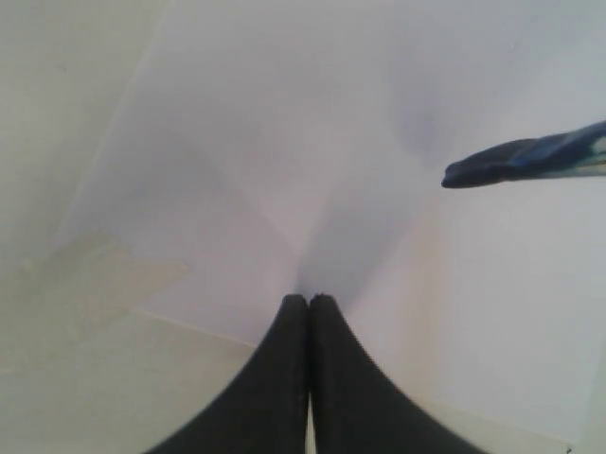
[request] Camera-to-pixel 506,198 range?
Options: 87 millimeters | 169 millimeters
[reply] 169 millimeters
[request] I want to know how far pixel 426,280 is from the camera.
Options: 305 millimeters | 150 millimeters
[reply] 150 millimeters
[request] For this image, is pixel 395,166 less than 300 millimeters away from the camera?
Options: Yes | No
[reply] Yes
